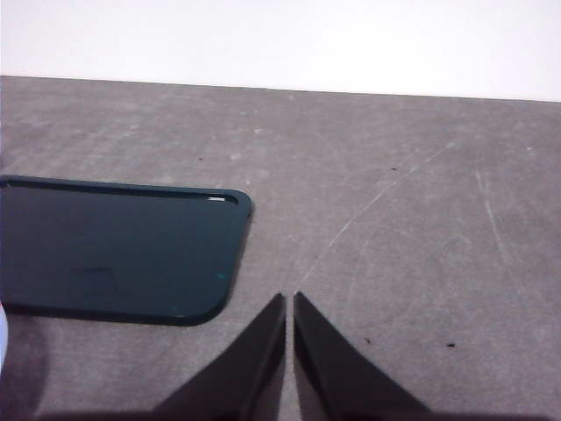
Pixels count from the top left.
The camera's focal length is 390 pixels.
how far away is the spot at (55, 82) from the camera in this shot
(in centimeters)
Approximately 69.7 centimeters.
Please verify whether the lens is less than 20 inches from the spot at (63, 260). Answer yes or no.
Yes.
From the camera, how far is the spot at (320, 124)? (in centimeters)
Approximately 57.1 centimeters.
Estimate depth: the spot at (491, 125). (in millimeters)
Approximately 589 millimeters.
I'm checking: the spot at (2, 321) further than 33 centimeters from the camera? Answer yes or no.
No.
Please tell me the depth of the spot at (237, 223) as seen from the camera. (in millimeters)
Approximately 354 millimeters.
